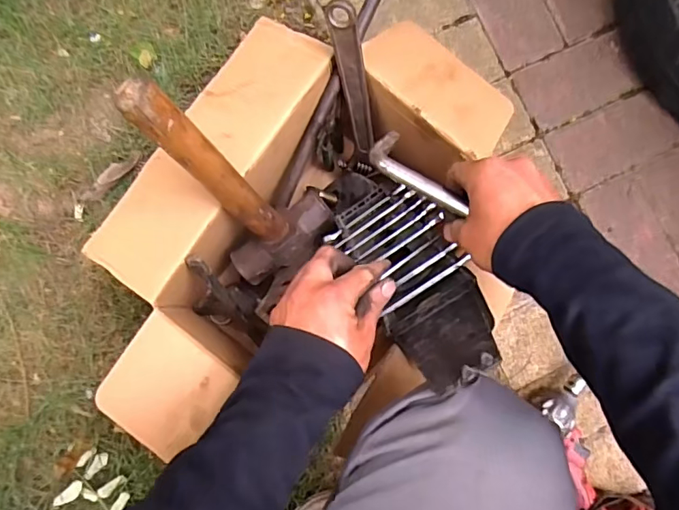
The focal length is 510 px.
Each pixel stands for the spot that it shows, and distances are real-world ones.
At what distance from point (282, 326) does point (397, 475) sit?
0.147 metres

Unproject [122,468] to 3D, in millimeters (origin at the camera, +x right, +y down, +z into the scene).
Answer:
(-273, 269, 636)

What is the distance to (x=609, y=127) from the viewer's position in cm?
72.4

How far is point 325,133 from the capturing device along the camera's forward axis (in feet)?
1.964

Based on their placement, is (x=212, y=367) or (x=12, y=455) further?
(x=12, y=455)

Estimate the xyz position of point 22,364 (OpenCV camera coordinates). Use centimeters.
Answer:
(-39.9, 13.8, 63.7)

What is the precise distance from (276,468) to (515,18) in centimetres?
68.7

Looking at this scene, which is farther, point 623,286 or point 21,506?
point 21,506

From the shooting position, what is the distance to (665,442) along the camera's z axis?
0.880ft

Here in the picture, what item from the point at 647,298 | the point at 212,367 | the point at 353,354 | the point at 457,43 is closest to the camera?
the point at 647,298

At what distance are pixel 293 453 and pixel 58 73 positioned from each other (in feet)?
1.965

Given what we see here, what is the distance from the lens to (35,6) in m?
0.667

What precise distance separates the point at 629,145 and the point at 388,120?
0.399 meters

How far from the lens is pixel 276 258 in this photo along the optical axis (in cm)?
54.9

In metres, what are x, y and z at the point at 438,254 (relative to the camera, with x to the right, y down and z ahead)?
(0.092, 0.000, 0.470)

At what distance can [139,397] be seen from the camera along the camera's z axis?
0.448 m

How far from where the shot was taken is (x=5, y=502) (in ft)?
2.016

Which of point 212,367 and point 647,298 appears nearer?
point 647,298

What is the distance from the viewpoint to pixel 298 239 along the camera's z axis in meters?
0.543

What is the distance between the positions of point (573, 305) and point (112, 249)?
407 millimetres

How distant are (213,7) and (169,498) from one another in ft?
2.039

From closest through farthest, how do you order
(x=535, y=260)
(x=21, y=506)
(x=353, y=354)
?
(x=535, y=260) < (x=353, y=354) < (x=21, y=506)

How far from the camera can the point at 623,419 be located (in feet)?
0.965
